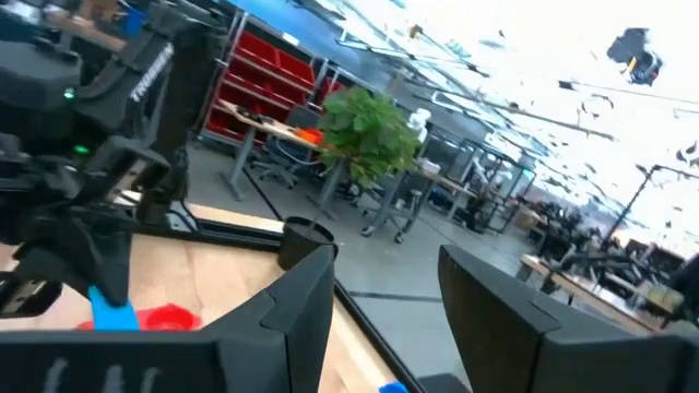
The range from the camera to the spot at pixel (346,201) is 4.93 m.
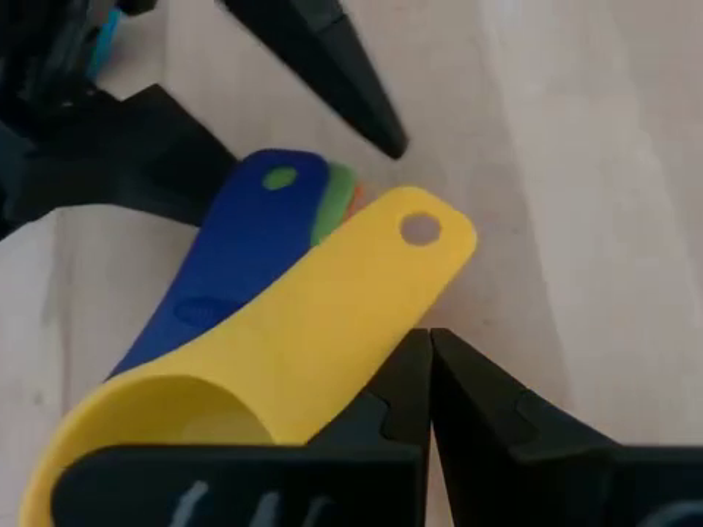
The range from the camera to the spot at pixel (56,412) is 0.19 m.
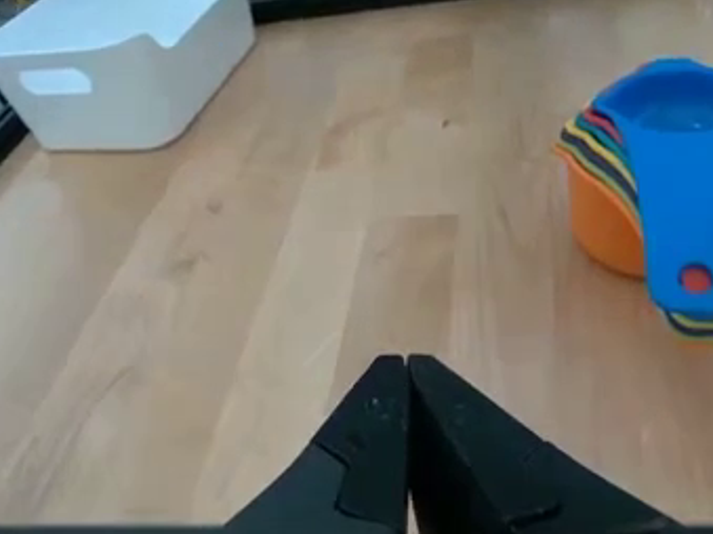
The range from the camera to the spot at pixel (470,34) is 0.52 m.
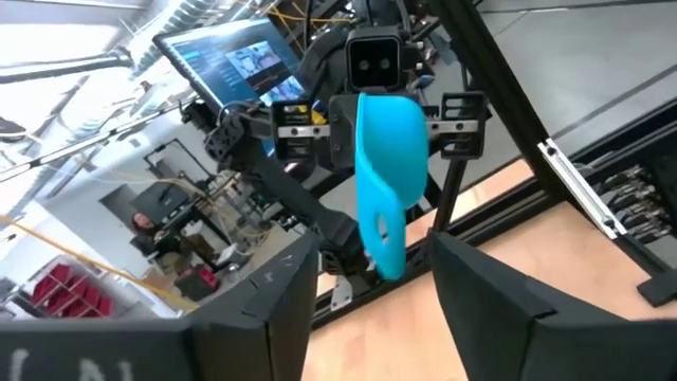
The range from the camera to the spot at pixel (132,37) is 3.91 m.
